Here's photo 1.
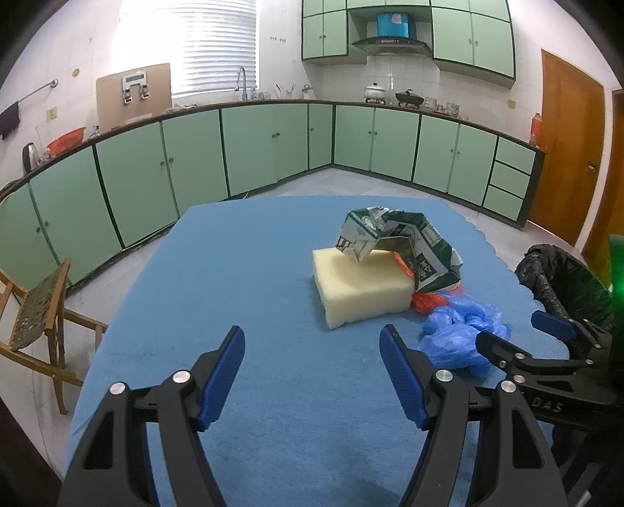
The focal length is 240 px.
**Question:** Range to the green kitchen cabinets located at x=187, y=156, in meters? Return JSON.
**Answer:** {"result_m": 1.21}

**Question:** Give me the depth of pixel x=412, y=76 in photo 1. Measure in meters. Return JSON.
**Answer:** {"result_m": 1.72}

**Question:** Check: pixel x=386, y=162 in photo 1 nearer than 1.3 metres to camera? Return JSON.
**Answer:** {"result": false}

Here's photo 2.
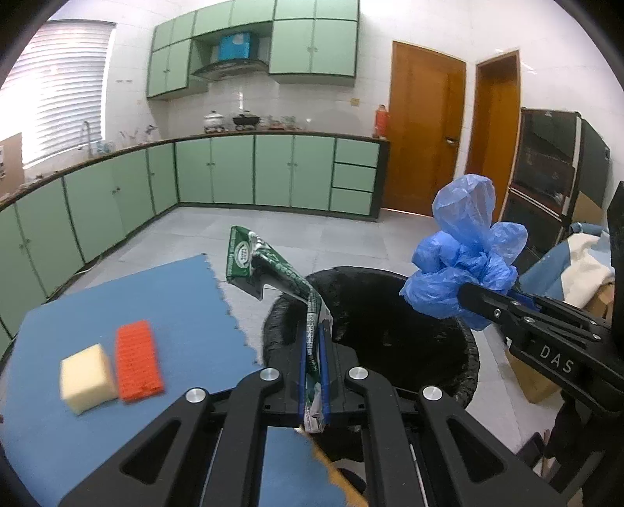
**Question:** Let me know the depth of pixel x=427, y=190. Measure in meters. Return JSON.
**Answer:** {"result_m": 2.27}

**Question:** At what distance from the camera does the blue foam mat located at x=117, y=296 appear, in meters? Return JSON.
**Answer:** {"result_m": 0.36}

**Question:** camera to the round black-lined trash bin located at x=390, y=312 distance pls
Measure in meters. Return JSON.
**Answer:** {"result_m": 0.47}

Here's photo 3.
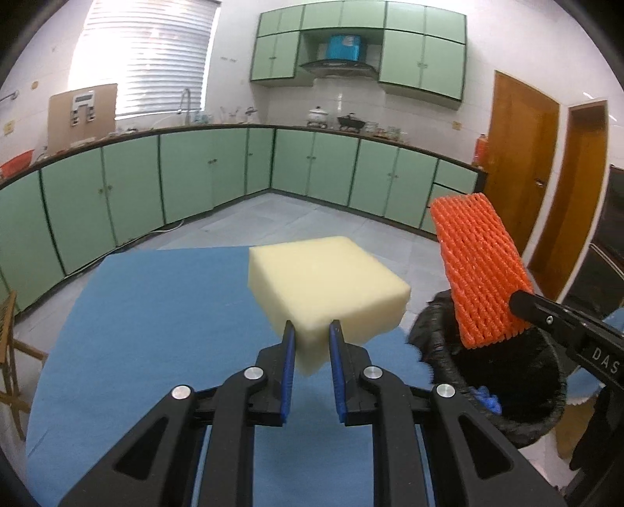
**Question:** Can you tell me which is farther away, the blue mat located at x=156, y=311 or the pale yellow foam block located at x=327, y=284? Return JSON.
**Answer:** {"result": "blue mat"}

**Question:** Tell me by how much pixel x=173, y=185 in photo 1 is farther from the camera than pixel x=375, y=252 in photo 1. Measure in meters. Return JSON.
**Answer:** {"result_m": 0.97}

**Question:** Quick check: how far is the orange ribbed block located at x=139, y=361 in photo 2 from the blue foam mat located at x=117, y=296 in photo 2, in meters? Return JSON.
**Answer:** {"result_m": 0.20}

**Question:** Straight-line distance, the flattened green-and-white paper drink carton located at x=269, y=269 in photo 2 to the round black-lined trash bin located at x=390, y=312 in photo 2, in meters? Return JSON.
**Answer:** {"result_m": 0.41}

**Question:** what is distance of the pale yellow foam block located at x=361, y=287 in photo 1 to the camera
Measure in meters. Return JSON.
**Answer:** {"result_m": 0.21}

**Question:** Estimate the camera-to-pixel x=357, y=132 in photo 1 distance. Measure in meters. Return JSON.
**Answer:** {"result_m": 2.04}

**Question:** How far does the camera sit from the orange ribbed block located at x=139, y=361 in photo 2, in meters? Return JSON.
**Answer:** {"result_m": 0.24}

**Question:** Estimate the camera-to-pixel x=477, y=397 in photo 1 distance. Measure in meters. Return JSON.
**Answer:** {"result_m": 0.06}

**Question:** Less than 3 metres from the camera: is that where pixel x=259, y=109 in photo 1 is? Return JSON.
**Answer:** {"result": true}

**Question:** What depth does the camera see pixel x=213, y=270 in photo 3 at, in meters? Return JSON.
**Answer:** {"result_m": 0.40}

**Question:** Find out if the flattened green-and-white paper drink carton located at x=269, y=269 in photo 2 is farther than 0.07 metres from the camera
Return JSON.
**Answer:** {"result": true}

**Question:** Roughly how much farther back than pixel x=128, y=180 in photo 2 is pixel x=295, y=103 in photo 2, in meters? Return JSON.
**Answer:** {"result_m": 0.60}

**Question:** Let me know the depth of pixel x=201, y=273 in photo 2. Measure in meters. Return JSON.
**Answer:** {"result_m": 0.44}

